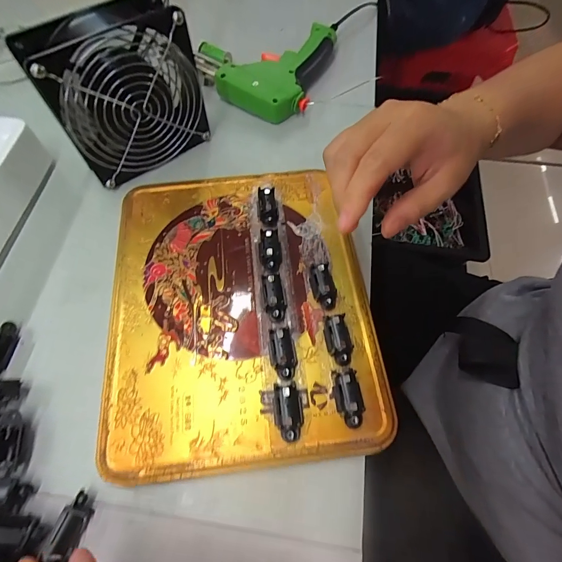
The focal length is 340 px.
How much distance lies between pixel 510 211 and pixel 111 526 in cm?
131.8

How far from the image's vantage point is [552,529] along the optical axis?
0.888ft

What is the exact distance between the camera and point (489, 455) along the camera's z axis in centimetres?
30.8

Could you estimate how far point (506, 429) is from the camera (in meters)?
0.309

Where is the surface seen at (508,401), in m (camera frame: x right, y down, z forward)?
(0.214, 0.113, 0.316)

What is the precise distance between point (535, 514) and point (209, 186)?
0.393 meters

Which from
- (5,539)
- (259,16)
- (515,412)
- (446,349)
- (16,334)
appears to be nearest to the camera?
(5,539)

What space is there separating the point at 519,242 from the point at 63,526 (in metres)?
1.418

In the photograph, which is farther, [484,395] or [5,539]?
[484,395]

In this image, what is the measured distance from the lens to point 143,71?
10.47 inches

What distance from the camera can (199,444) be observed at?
0.213m

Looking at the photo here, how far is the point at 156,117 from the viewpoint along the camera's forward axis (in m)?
0.295

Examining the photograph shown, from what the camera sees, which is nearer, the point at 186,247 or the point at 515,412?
the point at 186,247

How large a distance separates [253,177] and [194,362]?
17.5 cm

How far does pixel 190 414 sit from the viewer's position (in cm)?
22.2

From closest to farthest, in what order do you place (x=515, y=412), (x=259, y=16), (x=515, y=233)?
(x=515, y=412), (x=259, y=16), (x=515, y=233)

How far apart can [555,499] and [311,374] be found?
232 mm

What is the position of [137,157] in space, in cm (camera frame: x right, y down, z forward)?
(-13.4, -11.5, 31.2)

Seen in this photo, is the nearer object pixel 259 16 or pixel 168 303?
pixel 168 303

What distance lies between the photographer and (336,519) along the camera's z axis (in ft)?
0.687

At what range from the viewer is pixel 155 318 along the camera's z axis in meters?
0.251

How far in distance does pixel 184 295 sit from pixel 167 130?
16.3 centimetres

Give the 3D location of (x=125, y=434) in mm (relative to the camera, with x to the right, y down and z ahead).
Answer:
(-101, 99, 217)
